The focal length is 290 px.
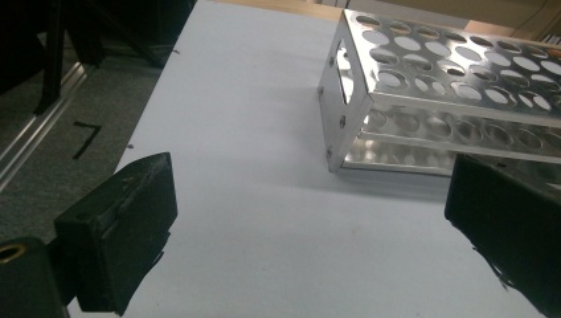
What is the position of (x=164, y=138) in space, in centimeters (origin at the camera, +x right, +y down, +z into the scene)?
(-8.3, -1.5, 20.5)

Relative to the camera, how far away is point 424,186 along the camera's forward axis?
0.711ft

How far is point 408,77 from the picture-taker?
0.558 feet

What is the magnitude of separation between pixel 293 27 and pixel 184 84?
0.169m

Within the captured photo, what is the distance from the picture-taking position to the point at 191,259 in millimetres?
155

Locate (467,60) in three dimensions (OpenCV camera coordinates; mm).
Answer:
(129, -68, 196)

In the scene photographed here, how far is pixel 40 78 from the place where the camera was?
1.193 m

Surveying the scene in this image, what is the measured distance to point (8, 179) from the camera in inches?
35.20

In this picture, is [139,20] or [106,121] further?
[139,20]

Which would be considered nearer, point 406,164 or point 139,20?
point 406,164

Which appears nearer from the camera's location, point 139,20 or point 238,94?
point 238,94

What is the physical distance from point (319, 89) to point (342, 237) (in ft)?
0.475

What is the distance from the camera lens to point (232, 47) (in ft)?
0.978

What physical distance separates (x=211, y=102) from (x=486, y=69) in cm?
20.2

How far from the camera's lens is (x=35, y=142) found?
0.994m

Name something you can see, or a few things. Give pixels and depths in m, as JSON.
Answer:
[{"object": "metal rack", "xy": [449, 85], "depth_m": 0.172}]

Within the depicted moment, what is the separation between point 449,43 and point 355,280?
0.181 m

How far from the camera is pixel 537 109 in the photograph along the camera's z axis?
0.567 ft
